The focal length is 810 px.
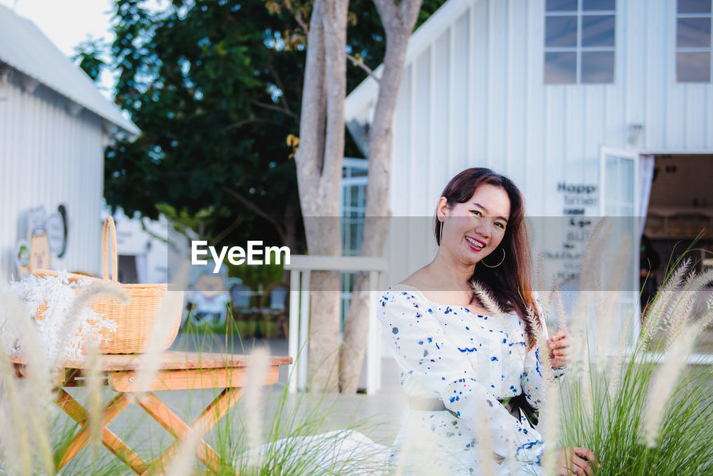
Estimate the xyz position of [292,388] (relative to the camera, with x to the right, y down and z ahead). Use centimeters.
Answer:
(-43, 101, 544)

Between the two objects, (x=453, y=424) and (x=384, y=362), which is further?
(x=384, y=362)

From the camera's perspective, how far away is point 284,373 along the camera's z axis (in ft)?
22.2

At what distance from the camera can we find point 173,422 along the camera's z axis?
2389 millimetres

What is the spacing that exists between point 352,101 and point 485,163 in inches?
58.7

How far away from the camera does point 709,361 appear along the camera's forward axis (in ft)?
7.53

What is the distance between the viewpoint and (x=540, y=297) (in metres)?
2.29

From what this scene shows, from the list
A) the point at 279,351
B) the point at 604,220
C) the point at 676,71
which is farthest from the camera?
the point at 279,351

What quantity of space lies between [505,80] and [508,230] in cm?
637

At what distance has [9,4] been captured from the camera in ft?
67.0

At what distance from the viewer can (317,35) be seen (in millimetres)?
6164

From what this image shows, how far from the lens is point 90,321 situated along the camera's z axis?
7.24 ft

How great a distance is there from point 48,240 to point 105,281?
8.66 metres

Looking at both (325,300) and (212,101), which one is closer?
(325,300)

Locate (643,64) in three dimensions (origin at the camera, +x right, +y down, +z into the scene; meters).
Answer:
(2.88, -1.74, 8.36)

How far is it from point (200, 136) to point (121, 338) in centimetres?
1064

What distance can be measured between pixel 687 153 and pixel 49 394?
8105mm

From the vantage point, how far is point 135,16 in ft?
42.7

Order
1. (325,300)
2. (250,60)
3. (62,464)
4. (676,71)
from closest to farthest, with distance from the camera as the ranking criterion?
(62,464), (325,300), (676,71), (250,60)

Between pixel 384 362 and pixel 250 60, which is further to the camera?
pixel 250 60

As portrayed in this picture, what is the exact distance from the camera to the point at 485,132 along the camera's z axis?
27.4ft

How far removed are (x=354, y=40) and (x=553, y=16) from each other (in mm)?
4698

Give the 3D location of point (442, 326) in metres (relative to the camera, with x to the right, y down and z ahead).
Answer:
(0.22, 0.23, 2.11)
